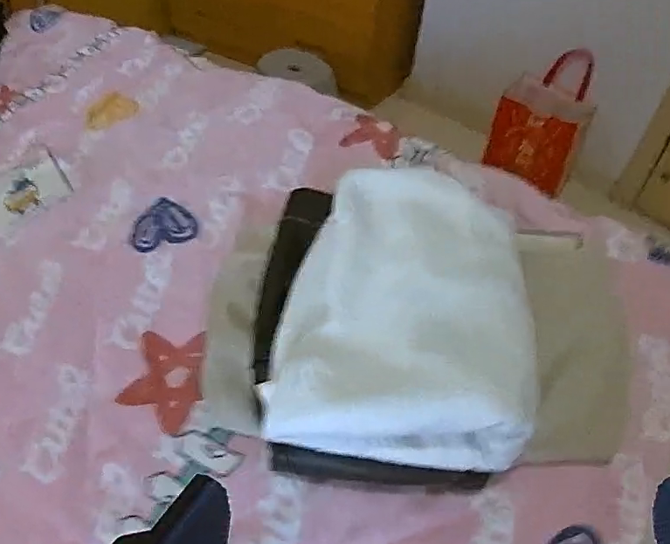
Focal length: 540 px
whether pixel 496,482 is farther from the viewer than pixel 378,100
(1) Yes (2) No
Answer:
(2) No
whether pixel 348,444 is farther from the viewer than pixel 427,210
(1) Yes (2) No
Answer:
(2) No
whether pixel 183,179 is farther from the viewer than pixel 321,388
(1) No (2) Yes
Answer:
(2) Yes
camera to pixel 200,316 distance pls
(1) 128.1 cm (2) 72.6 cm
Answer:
(2) 72.6 cm
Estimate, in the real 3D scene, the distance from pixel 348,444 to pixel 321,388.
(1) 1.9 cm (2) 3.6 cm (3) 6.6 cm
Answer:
(3) 6.6 cm
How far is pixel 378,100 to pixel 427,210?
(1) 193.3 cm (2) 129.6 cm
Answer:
(2) 129.6 cm
